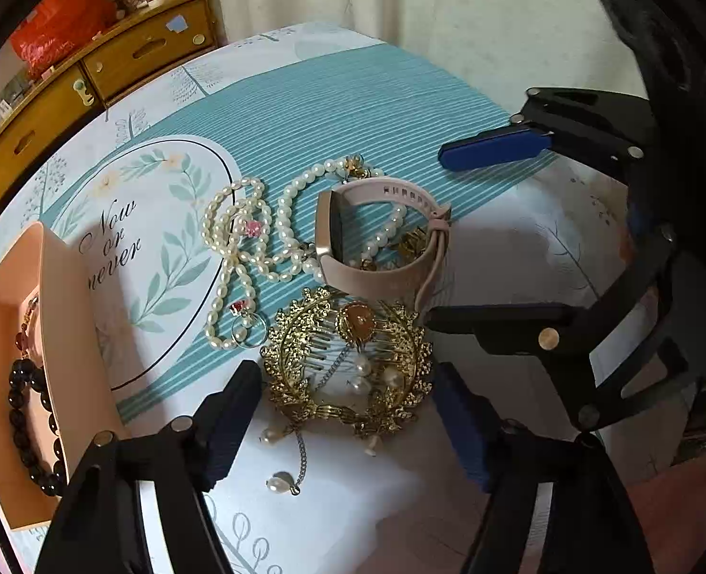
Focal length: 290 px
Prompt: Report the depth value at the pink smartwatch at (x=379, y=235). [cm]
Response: approximately 14.7 cm

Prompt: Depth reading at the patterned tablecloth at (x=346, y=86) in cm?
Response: approximately 20.8 cm

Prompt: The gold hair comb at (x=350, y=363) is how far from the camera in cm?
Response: approximately 12.5 cm

